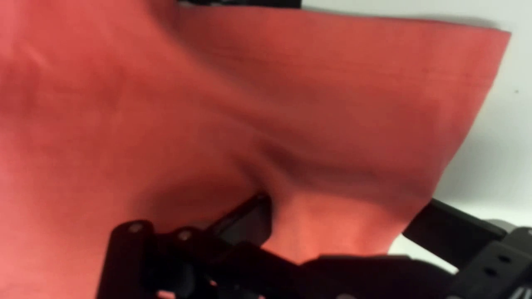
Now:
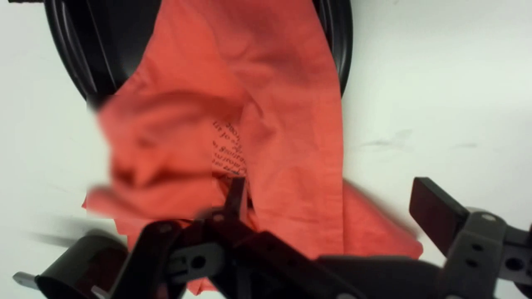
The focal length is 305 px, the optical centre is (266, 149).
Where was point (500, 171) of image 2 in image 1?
out of view
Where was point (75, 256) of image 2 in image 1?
out of view
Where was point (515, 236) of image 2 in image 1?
on the gripper
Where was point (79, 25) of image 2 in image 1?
out of view
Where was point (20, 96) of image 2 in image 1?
out of view
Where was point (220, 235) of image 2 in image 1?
on the gripper
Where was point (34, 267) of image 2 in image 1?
out of view
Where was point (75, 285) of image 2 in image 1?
out of view
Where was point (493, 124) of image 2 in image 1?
out of view
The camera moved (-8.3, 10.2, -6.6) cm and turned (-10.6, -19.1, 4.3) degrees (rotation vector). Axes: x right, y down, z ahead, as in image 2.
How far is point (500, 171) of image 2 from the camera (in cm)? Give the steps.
In image 1: out of view, so can't triangulate
Estimated depth ≈ 26.7 cm
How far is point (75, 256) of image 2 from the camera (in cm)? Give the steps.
In image 1: out of view, so can't triangulate
Estimated depth ≈ 43.8 cm
